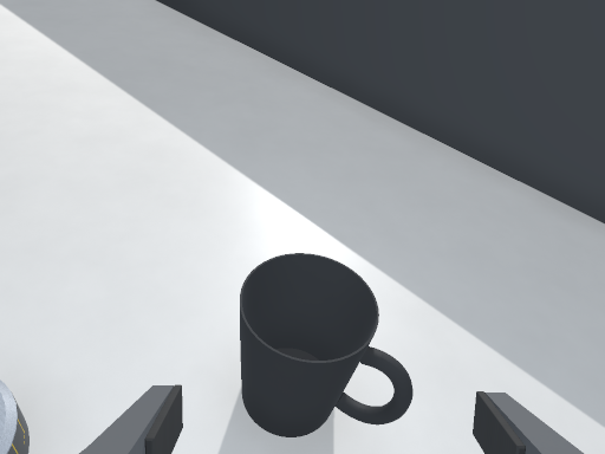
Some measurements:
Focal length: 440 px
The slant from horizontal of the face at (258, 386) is 86 deg.
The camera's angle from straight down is 51 deg.
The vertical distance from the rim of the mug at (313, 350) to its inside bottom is 0.086 metres.
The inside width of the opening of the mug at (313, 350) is 0.073 metres.
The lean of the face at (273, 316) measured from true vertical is 4 deg.
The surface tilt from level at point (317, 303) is 86 deg.
